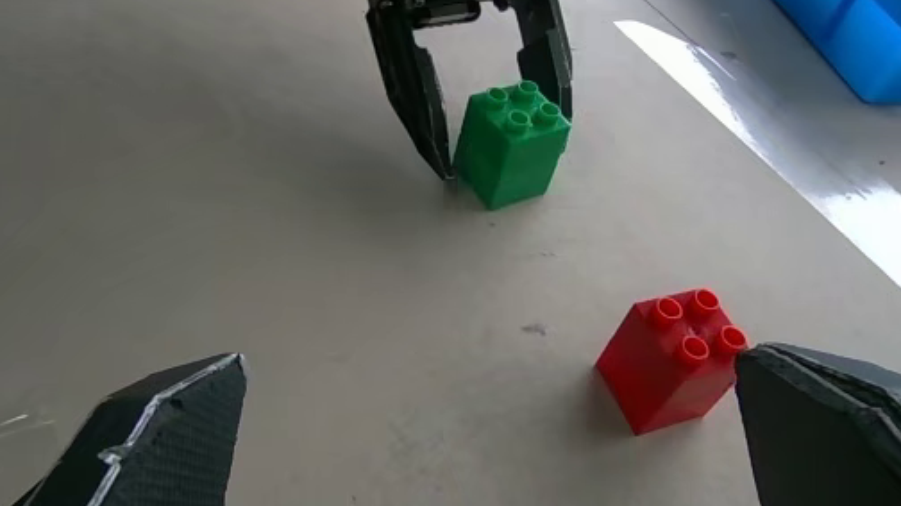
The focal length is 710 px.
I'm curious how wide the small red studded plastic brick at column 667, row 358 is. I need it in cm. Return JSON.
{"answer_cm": 4.4}
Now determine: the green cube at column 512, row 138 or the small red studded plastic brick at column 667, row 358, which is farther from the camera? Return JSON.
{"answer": "green cube"}
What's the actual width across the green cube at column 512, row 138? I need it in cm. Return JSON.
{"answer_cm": 4.0}
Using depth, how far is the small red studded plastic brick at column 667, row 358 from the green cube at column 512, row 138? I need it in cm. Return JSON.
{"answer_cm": 10.4}
